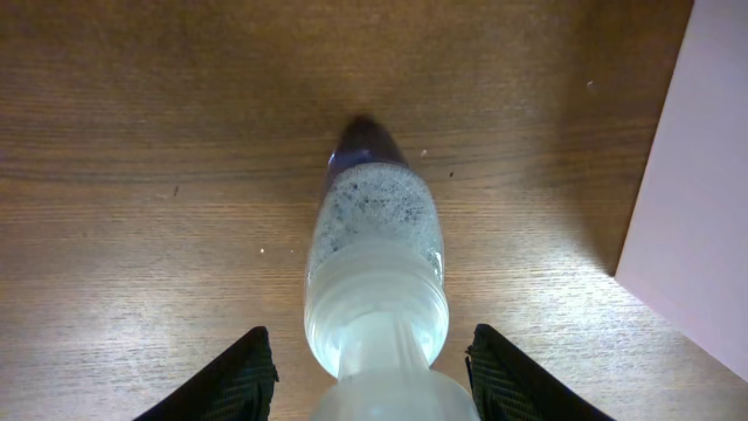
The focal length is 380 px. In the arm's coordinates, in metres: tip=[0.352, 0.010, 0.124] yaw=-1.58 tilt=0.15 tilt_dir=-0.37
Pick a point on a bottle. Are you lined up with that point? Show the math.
Bottle: pixel (375, 305)
Where the gripper would land: (361, 196)
Error right in the picture ≈ 0.001 m
Error up in the picture ≈ 0.014 m, ignoring height (the point only appears below the landing spot because of the viewpoint)
Picture right, in the arm's axes = (cos(yaw), sin(yaw)) = (cos(-1.58), sin(-1.58)) = (-0.009, -1.000)
Picture up, in the arm's axes = (-sin(yaw), cos(yaw)) = (1.000, -0.009)
Move = error right * picture right + error up * picture up = 0.001 * (-0.009, -1.000) + 0.014 * (1.000, -0.009) = (0.014, -0.001) m
Target = tip + move = (0.352, 0.010) + (0.014, -0.001) = (0.366, 0.009) m
Length of the move = sqrt(0.014^2 + (-0.001)^2) = 0.014 m
Lined up (within 0.02 m)? 0.014 < 0.02, so yes
